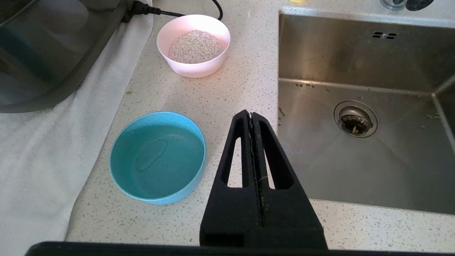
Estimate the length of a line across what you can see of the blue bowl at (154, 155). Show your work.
True size ≈ 11.7 cm
Endpoints: (112, 147), (203, 165)
Size in pixels = sqrt((203 - 112)^2 + (165 - 147)^2) = 93 px
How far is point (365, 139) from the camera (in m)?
0.468
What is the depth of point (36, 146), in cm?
33.2
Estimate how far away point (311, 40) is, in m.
0.479
